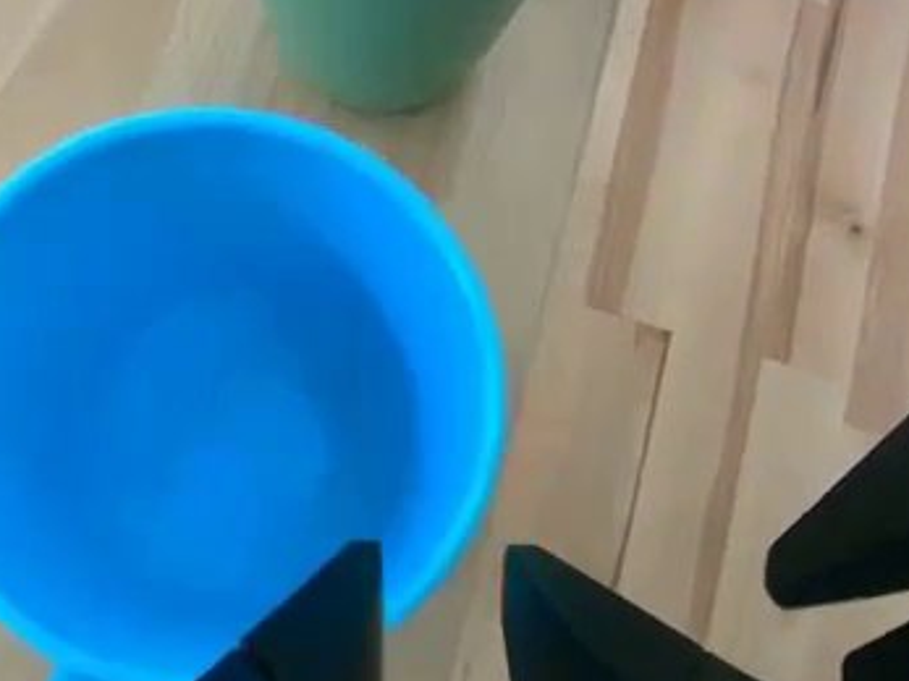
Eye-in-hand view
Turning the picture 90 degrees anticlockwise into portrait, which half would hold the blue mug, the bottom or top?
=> bottom
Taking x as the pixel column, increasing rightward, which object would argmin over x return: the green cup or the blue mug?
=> the blue mug
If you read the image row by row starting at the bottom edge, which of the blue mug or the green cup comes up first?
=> the blue mug
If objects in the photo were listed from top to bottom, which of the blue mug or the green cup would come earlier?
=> the green cup
